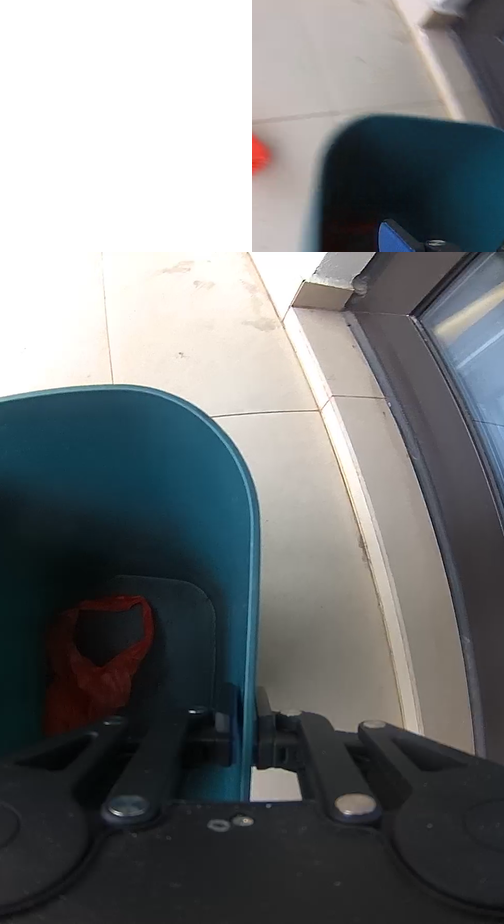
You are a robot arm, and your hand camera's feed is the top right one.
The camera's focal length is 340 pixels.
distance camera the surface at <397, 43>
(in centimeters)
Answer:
About 80.8 cm from the camera.
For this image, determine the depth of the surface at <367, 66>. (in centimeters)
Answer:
Looks like 73.0 cm.
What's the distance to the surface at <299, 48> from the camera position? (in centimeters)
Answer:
The depth is 66.4 cm.
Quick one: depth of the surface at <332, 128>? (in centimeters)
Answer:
It's about 61.6 cm away.
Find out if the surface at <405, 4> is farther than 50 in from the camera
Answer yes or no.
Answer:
No.
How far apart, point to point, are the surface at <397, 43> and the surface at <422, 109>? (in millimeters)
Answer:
About 174 mm, straight-line.
